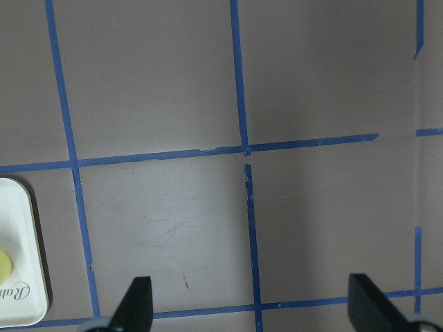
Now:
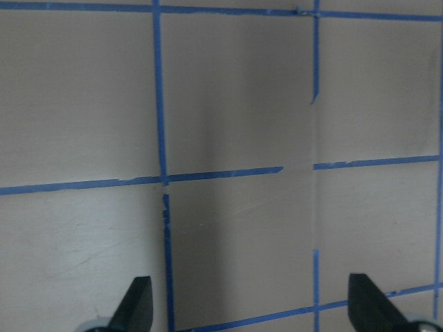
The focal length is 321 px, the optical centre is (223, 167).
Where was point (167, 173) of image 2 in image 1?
[249, 143]
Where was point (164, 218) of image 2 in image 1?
[247, 190]
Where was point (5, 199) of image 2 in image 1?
[98, 170]
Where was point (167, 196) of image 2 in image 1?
[249, 166]
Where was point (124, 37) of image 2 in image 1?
[202, 0]
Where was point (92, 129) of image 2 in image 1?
[174, 99]
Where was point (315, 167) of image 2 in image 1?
[418, 133]
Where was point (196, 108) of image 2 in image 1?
[279, 71]
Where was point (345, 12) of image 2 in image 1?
out of view
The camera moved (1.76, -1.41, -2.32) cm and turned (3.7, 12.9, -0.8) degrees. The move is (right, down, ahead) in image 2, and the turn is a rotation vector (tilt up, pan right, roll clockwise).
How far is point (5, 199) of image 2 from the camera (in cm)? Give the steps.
In image 1: (98, 170)
Lens distortion: small
With the camera's turn undone = (98, 170) rotated by (-3.7, -12.9, 0.8) degrees = (4, 190)
Shift in y = 190 − 199 = -9 px, too small to triangulate
Depth ≈ 42.7 cm
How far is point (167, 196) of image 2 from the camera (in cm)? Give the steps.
In image 1: (249, 166)
Lens distortion: small
With the camera's turn undone = (249, 166) rotated by (-3.7, -12.9, 0.8) degrees = (176, 187)
Shift in x = 176 − 167 = 9 px, too small to triangulate
Depth ≈ 47.3 cm
